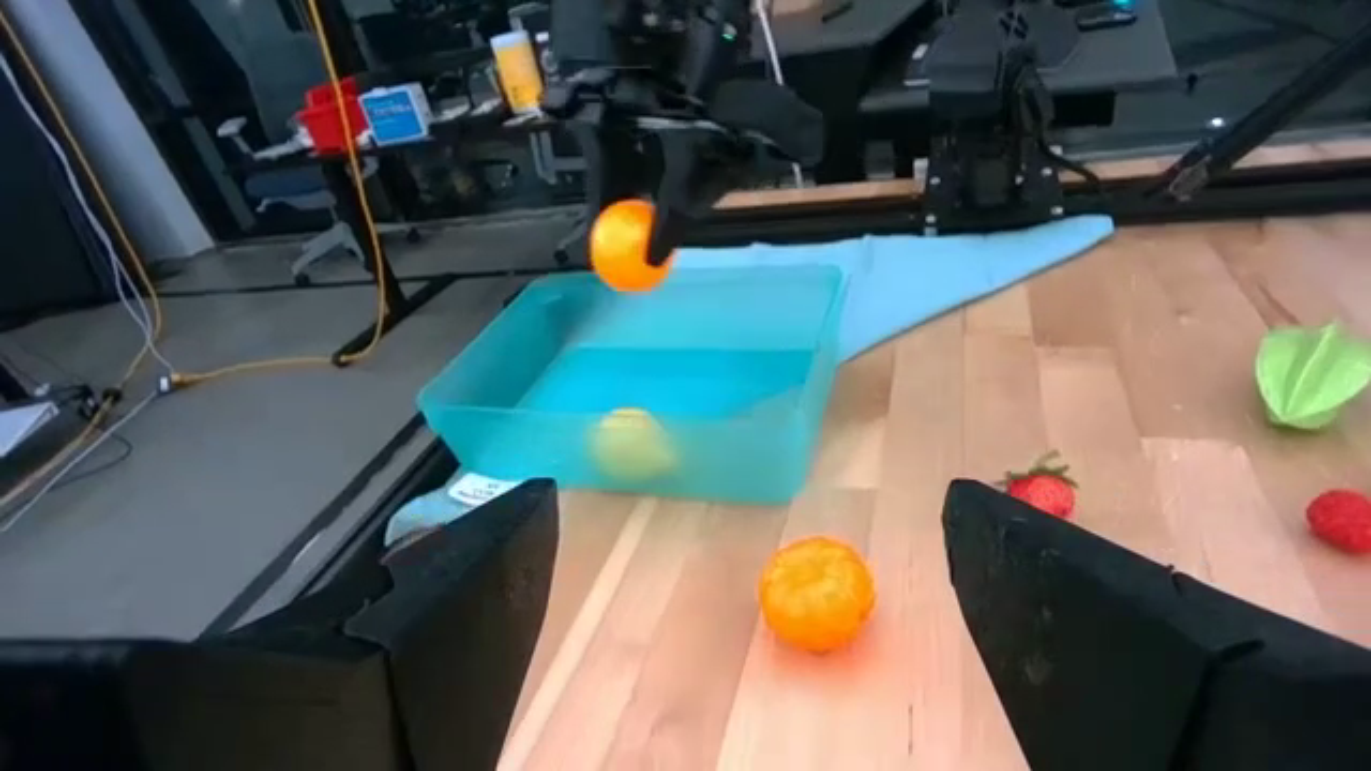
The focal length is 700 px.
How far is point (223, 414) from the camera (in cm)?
255.5
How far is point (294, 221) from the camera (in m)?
4.067
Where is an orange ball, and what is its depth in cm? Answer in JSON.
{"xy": [622, 232], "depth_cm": 40.0}
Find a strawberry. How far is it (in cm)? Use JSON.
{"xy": [1339, 510], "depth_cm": 30.1}
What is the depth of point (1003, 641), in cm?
8.9
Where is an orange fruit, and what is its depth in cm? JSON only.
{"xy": [817, 590], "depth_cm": 29.7}
